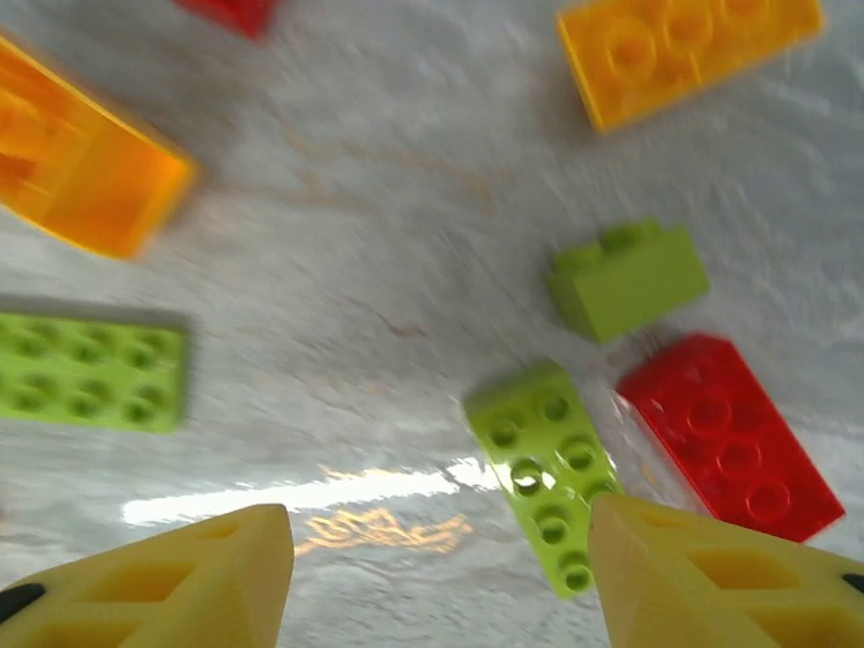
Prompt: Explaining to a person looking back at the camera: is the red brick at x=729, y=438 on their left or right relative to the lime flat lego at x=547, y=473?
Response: left

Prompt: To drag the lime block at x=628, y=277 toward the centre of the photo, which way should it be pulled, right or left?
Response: left

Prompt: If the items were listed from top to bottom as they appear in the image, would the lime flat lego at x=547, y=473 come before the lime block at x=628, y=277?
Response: no

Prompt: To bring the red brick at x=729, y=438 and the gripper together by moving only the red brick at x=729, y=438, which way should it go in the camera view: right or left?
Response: left

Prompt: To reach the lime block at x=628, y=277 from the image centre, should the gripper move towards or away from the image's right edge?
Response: towards

